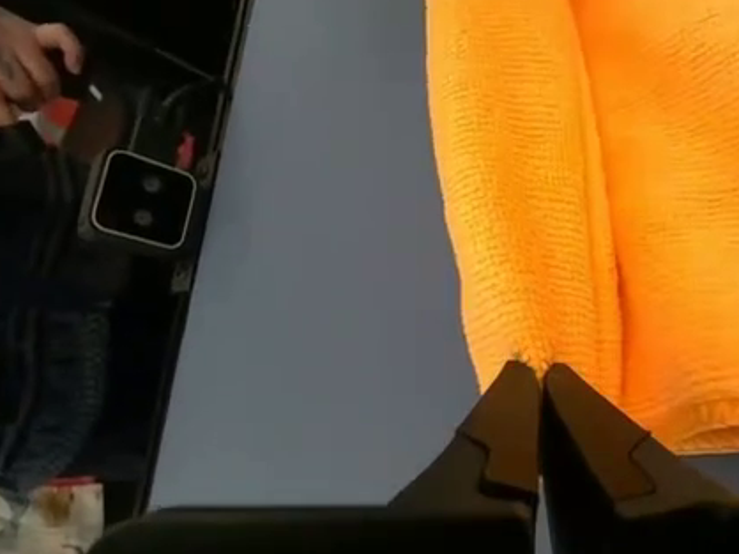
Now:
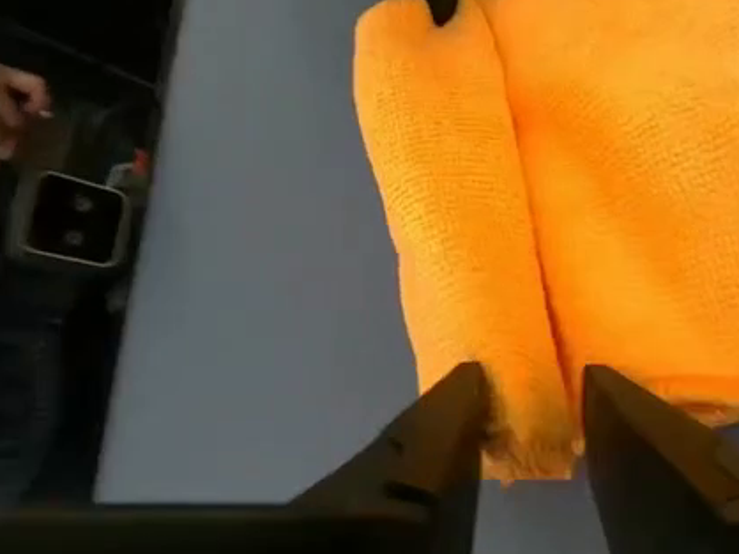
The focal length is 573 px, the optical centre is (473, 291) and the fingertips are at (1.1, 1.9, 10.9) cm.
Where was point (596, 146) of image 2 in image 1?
[726, 121]
